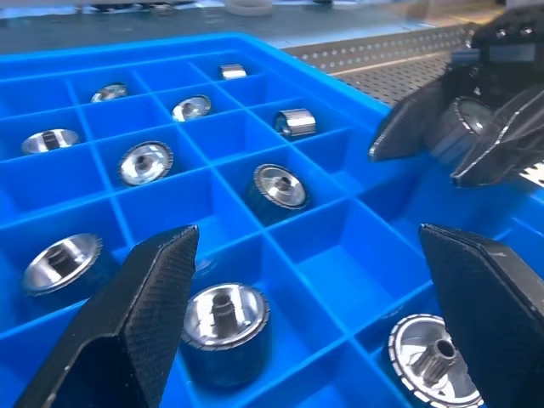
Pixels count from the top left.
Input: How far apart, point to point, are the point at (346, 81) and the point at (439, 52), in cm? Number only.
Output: 24.3
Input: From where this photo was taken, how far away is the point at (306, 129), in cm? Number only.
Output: 24.3
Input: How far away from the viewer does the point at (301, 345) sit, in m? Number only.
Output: 0.149
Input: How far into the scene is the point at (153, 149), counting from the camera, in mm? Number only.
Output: 210
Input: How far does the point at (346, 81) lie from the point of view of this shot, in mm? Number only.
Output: 440
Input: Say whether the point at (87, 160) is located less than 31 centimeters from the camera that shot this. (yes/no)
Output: Yes.
